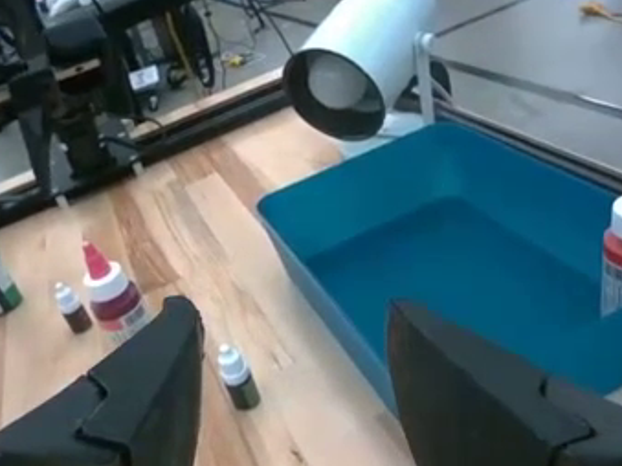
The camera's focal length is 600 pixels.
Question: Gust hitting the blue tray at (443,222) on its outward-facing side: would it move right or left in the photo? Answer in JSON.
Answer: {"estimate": "left"}

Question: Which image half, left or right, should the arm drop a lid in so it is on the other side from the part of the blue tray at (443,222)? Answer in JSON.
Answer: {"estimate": "left"}

